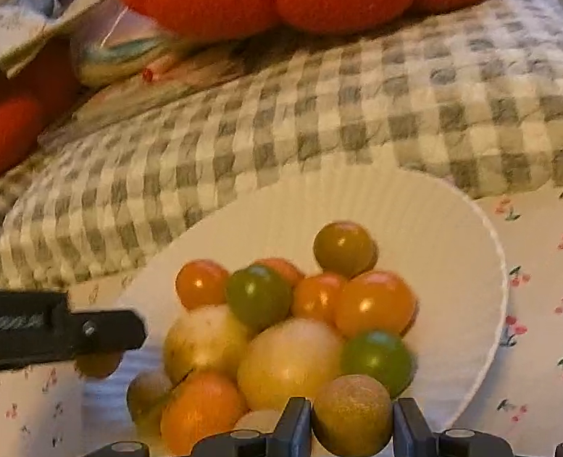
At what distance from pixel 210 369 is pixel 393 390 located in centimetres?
8.3

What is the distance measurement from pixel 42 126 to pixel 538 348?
0.611 metres

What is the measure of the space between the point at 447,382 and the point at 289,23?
0.324 metres

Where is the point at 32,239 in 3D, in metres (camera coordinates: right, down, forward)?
(-0.209, 0.005, 0.420)

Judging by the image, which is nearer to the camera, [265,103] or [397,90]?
[397,90]

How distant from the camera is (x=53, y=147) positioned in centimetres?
53.0

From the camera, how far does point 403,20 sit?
1.386ft

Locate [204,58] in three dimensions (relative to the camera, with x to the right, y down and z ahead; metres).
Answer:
(-0.080, -0.172, 0.524)

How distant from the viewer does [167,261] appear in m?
0.315

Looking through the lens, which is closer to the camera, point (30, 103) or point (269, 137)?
point (269, 137)

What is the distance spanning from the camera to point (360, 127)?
0.328 metres

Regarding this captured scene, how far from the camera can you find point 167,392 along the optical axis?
22.7cm

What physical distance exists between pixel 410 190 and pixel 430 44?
0.143 m

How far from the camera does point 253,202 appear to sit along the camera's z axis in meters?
0.323

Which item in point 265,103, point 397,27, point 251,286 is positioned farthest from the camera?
point 397,27

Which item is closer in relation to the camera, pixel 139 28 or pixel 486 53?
pixel 486 53

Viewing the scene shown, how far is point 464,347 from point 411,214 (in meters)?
0.091

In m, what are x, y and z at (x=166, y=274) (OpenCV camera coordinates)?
(-0.067, 0.026, 0.310)

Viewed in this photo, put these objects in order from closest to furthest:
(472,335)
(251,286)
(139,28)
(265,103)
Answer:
(472,335) → (251,286) → (265,103) → (139,28)

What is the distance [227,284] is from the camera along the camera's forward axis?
25.2cm

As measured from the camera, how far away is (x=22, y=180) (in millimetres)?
579

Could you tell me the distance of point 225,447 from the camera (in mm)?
89

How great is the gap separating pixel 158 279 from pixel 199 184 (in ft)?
0.281
